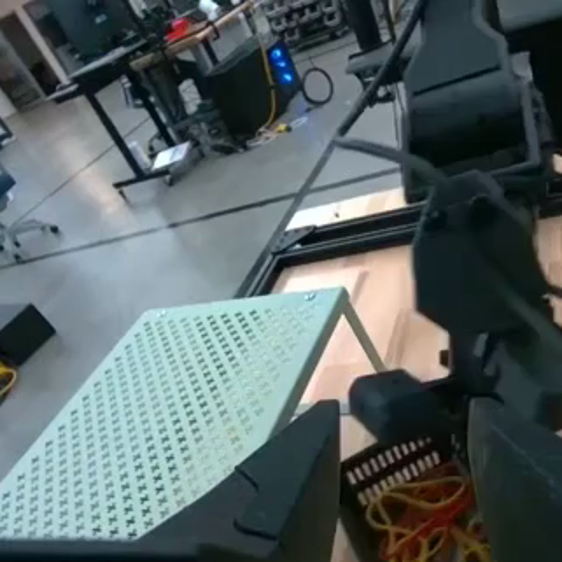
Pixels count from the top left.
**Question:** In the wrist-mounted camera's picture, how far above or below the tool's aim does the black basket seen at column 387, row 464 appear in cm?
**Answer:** Down 19.9 centimetres

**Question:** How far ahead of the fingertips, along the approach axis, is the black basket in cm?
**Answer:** About 27.8 centimetres

